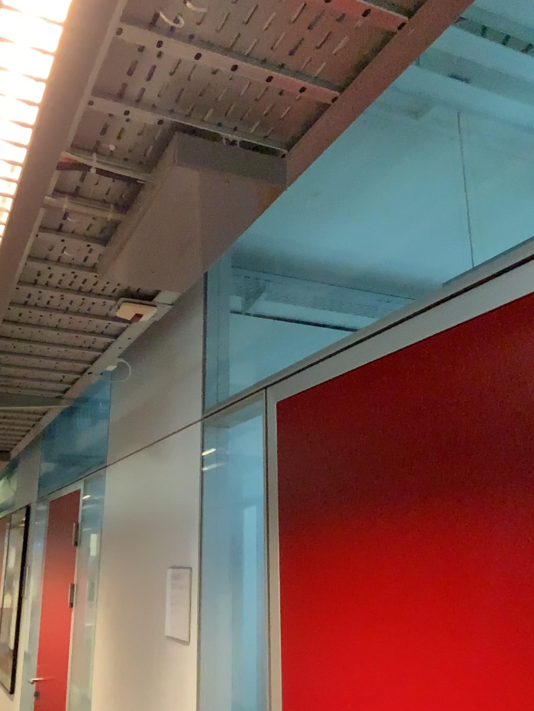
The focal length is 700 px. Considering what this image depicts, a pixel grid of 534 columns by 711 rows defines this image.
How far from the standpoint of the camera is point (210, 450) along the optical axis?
2.24 metres

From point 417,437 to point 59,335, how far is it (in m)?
1.12

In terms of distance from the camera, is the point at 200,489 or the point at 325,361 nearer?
the point at 325,361

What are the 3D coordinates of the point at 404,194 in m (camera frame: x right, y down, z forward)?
(0.57, -0.66, 2.89)

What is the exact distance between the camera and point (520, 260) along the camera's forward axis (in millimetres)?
1083

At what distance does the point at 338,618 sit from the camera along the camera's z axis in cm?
142

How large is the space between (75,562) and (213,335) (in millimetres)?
2386

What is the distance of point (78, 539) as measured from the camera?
4069mm

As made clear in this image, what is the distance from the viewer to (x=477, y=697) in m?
1.06

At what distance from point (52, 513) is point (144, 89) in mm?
3779

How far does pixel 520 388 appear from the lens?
106 cm

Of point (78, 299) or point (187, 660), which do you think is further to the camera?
point (187, 660)

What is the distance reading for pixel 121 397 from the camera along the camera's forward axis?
10.6 ft

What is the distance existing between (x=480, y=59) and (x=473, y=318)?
1.60 m

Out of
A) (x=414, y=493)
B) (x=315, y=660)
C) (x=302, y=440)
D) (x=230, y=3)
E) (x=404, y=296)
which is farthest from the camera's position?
(x=404, y=296)

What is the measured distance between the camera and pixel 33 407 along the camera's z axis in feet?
9.25

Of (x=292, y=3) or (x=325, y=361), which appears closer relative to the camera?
(x=292, y=3)

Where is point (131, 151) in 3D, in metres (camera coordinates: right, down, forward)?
(-0.21, -0.32, 1.08)

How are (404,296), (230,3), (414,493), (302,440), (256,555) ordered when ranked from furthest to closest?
(404,296), (256,555), (302,440), (414,493), (230,3)

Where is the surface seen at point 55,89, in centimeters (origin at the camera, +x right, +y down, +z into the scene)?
(-25, -32, 82)

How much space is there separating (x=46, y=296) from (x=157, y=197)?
68 cm

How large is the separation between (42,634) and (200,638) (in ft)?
8.31

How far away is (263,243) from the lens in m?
2.61
